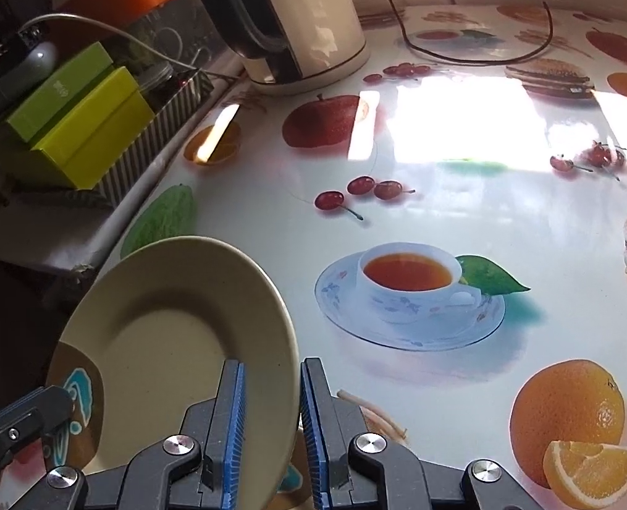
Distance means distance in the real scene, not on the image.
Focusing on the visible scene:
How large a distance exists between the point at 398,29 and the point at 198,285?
0.428 m

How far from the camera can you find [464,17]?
39.6 cm

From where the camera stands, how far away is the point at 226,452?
7.7cm

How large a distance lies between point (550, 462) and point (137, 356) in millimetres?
198

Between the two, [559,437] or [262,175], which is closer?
[559,437]

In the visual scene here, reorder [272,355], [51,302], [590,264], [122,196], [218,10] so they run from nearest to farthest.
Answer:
[272,355] < [590,264] < [218,10] < [122,196] < [51,302]

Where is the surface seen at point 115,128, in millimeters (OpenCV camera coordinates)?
(-229, -153, 388)

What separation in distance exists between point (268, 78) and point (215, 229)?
18.9 cm

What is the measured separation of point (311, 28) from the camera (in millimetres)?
325

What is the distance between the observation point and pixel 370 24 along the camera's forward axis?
17.57 inches

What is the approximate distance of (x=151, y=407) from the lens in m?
0.139

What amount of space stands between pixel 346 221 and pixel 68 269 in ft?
0.956

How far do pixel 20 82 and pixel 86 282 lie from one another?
264 millimetres

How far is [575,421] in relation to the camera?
0.137m

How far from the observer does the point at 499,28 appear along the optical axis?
0.358 m

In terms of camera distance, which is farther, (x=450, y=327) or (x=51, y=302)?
(x=51, y=302)

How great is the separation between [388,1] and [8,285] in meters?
1.043

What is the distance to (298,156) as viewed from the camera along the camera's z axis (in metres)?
0.308

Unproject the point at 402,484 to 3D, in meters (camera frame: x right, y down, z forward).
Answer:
(0.019, 0.045, 0.065)

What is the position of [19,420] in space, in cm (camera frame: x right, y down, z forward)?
(-12.4, 7.1, 11.5)

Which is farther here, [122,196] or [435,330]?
[122,196]

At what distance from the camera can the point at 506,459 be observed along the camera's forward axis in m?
0.140

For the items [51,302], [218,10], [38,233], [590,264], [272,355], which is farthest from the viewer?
[51,302]
